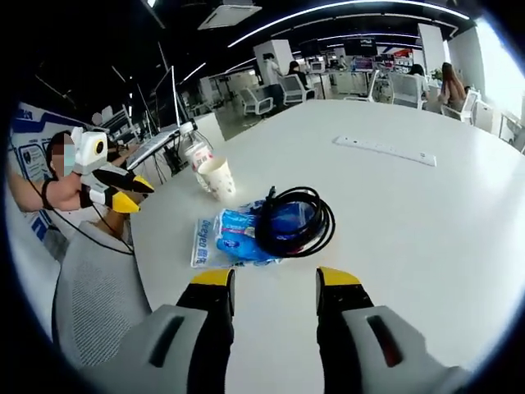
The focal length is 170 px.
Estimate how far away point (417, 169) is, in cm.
27.3
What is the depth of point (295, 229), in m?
0.217
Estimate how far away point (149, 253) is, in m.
0.289
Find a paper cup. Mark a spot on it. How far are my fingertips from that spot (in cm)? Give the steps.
Where the fingertips would meet: at (284, 262), depth: about 12.8 cm
Paper cup: at (217, 176), depth: about 32.1 cm
Ahead = object depth - fingertip depth = 32.1 - 12.8 = 19.3 cm
Right of the fingertips: about -11.2 cm
Down from the fingertips: about -8.4 cm
Total distance = sqrt(ahead^2 + right^2 + down^2) = sqrt(19.3^2 + (-11.2)^2 + (-8.4)^2) = 23.8 cm
